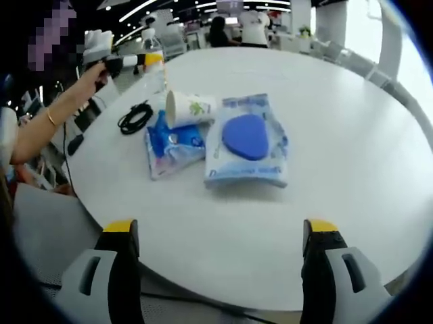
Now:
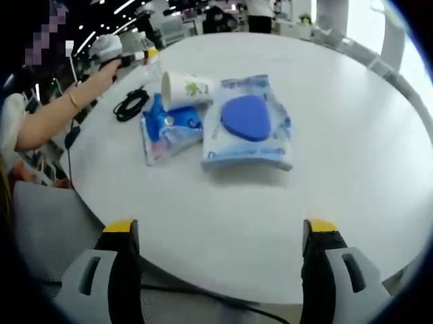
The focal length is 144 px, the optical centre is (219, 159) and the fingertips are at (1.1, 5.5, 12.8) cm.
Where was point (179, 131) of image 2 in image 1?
[183, 149]
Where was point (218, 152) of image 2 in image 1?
[219, 170]
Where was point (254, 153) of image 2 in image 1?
[252, 172]
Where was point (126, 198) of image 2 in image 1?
[130, 209]
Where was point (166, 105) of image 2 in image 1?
[171, 123]
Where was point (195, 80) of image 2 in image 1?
[199, 100]
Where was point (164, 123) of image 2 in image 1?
[168, 140]
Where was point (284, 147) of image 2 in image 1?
[280, 166]
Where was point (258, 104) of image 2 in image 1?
[257, 124]
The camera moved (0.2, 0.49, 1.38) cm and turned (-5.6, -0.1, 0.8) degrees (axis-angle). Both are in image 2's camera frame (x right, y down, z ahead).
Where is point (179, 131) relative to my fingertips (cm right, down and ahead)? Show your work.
Same point in image 1: (183, 149)
Lens distortion: small
Without the rotation = (183, 149) rotated by (5.6, 0.1, -0.8) degrees = (183, 135)
Shift in x = 183 − 179 = 4 px, too small to triangulate
Depth ≈ 18.9 cm
Right of the camera ≈ -5.4 cm
Down from the camera ≈ -3.9 cm
Offset = (right, down, depth) − fingertips = (-5.4, -3.9, 18.9) − (1.1, 5.5, 12.8) = (-6.5, -9.4, 6.1) cm
Between the fingers? no
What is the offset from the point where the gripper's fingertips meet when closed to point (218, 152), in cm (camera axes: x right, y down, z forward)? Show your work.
Same point in image 1: (219, 170)
Lens distortion: small
Without the rotation = (219, 170) rotated by (5.6, 0.1, -0.8) degrees = (219, 156)
Shift in y = 156 − 152 = 4 px, too small to triangulate
Depth ≈ 17.2 cm
Right of the camera = (x − centre x) × depth ÷ focal length = (218 − 219) × 17.2 ÷ 144 = -0.1 cm
Down from the camera = (y − centre y) × depth ÷ focal length = (152 − 159) × 17.2 ÷ 144 = -0.8 cm
Offset = (right, down, depth) − fingertips = (-0.1, -0.8, 17.2) − (1.1, 5.5, 12.8) = (-1.2, -6.3, 4.4) cm
Between the fingers? no
